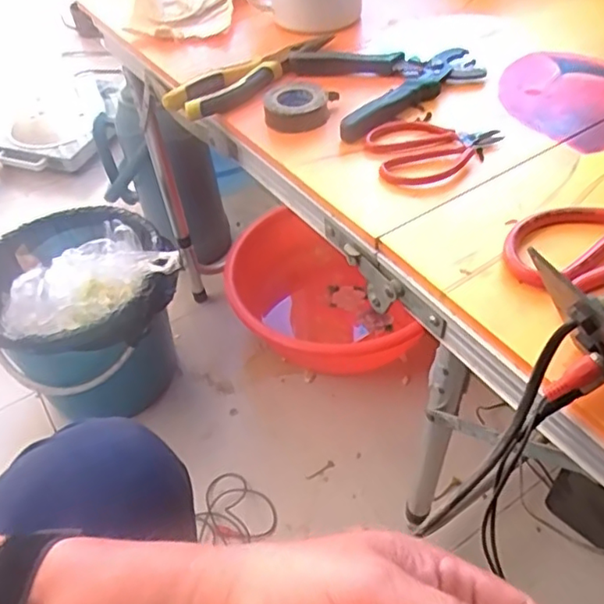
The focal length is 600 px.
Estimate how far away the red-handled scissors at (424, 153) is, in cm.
45.2
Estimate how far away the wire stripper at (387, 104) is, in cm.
52.5
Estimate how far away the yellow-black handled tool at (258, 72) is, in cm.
54.8
